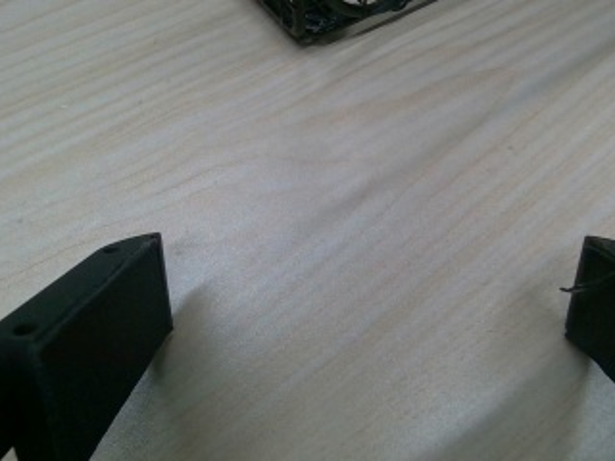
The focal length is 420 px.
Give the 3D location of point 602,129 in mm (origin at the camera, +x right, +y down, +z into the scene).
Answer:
(87, -30, 117)

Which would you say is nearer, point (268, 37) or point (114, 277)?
point (114, 277)

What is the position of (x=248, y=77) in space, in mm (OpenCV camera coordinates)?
(-19, -49, 135)

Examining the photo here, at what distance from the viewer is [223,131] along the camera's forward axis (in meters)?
0.13

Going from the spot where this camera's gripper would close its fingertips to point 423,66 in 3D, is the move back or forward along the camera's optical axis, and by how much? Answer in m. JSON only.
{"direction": "forward", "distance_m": 0.020}

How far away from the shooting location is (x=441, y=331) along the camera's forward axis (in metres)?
0.10

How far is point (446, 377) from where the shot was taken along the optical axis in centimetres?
9.1

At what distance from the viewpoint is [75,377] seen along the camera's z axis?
2.47 inches

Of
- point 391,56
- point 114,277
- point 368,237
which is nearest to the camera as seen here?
point 114,277

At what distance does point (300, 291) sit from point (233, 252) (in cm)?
2.0

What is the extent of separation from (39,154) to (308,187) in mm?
80

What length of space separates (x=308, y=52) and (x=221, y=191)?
0.190ft

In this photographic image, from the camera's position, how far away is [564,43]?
133 millimetres

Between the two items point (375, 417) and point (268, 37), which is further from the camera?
point (268, 37)

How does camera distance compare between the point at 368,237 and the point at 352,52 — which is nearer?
the point at 368,237

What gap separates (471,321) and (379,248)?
0.03 meters

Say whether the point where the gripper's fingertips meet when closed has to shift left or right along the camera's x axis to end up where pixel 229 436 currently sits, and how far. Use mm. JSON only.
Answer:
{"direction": "left", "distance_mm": 32}

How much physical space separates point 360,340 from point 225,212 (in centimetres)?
4.9

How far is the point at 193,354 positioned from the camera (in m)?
0.10

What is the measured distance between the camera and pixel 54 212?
11.7 cm

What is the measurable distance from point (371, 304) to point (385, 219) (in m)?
0.02

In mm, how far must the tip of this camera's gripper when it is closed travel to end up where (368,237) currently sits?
8

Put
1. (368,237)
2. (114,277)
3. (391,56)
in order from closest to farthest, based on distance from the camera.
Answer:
1. (114,277)
2. (368,237)
3. (391,56)

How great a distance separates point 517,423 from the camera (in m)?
0.09

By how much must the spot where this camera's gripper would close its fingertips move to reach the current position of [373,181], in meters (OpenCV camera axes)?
(0.002, -0.021, 0.002)

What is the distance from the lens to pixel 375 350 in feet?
0.31

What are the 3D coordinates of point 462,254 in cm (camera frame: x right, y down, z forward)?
(3.9, 0.6, 10.3)
